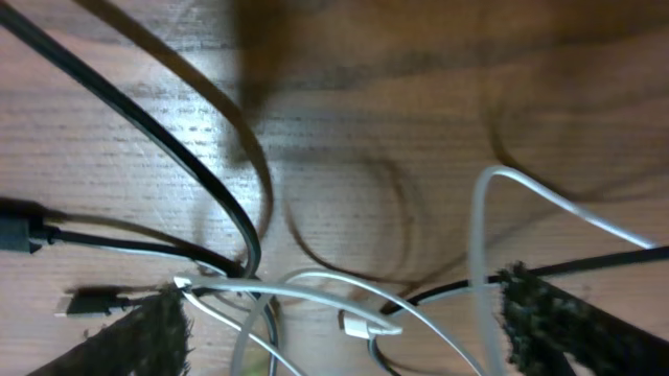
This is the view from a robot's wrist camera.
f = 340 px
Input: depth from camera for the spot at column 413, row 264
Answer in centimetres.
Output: 15.2 cm
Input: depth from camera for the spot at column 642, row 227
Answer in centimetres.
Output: 13.7 cm
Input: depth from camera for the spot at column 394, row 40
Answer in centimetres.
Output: 8.8 cm
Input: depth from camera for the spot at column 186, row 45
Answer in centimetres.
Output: 8.8 cm
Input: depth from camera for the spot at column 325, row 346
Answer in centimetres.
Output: 20.7 cm
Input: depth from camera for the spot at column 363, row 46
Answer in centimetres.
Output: 8.9 cm
